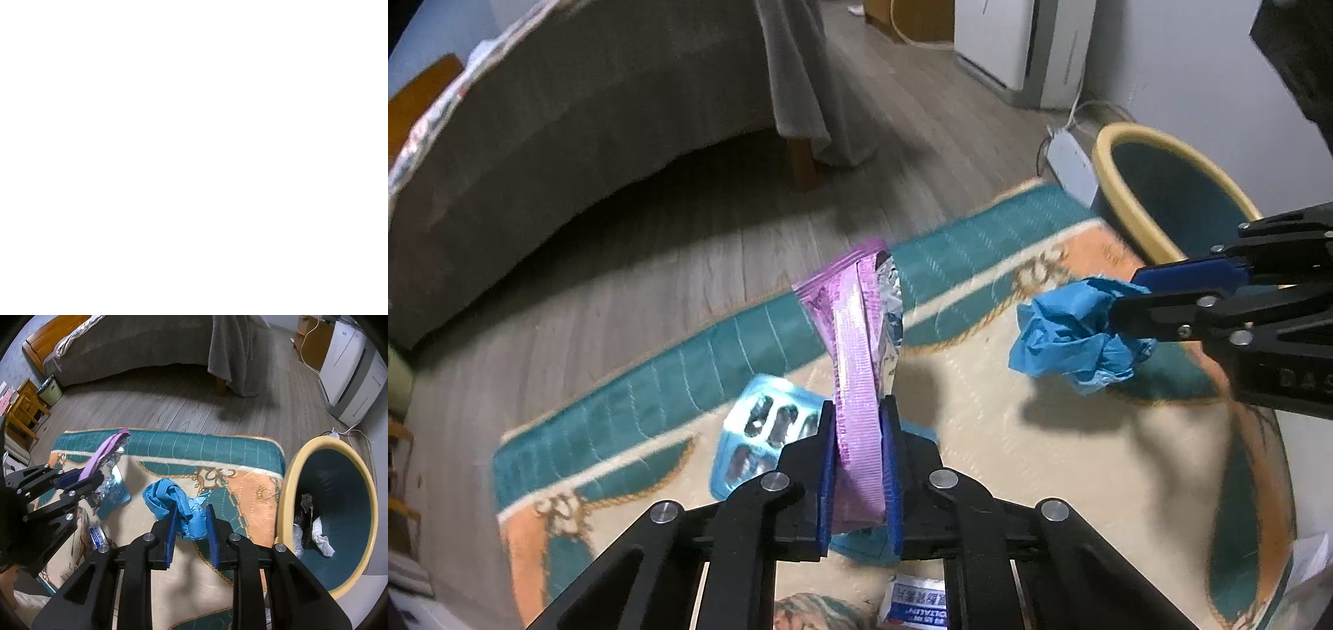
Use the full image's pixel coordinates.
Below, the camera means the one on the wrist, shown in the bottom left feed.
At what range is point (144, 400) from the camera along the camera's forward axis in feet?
1.998

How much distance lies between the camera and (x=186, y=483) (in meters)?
0.188

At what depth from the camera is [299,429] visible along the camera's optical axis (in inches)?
18.55

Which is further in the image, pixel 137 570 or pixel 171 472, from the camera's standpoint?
pixel 171 472

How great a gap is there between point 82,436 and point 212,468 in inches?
10.80

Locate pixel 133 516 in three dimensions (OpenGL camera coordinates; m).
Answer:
(-0.080, -0.058, -0.187)

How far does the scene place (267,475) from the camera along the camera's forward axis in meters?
0.176

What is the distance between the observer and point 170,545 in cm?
7.5

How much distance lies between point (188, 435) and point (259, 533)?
0.161m

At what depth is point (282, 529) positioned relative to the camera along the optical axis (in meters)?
0.130

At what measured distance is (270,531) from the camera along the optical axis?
0.494 feet

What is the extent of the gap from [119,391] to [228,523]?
0.885 meters

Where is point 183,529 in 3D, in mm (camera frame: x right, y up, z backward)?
(-7, -47, -120)

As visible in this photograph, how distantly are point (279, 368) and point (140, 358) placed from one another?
80.9 cm

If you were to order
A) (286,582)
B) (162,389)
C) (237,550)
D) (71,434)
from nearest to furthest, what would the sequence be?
1. (286,582)
2. (237,550)
3. (71,434)
4. (162,389)

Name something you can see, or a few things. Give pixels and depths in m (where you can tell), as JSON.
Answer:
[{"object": "crumpled blue glove", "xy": [174, 502], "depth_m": 0.124}, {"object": "grey-covered bed", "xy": [145, 346]}, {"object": "yellow-rimmed bin", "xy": [289, 485], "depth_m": 0.144}]

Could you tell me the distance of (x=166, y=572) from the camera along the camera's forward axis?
15.3 cm
